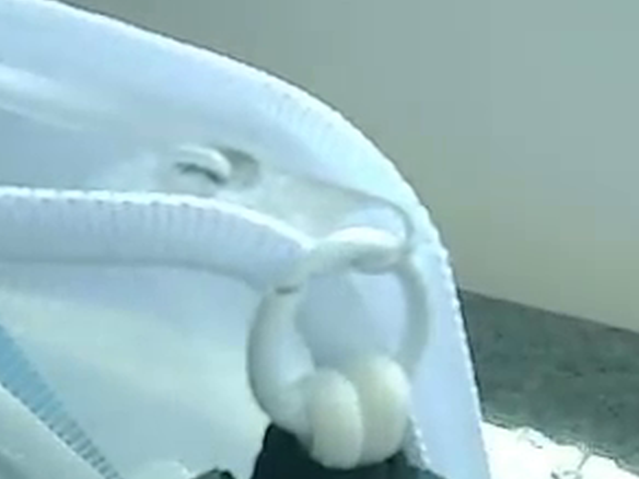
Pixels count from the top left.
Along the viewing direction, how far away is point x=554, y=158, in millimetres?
464 millimetres
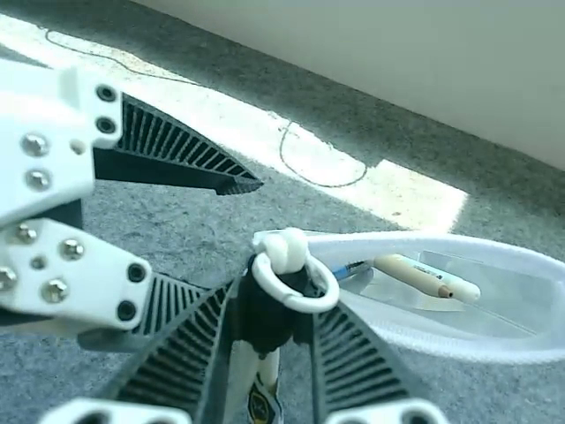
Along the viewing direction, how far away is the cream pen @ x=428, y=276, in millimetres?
212 millimetres
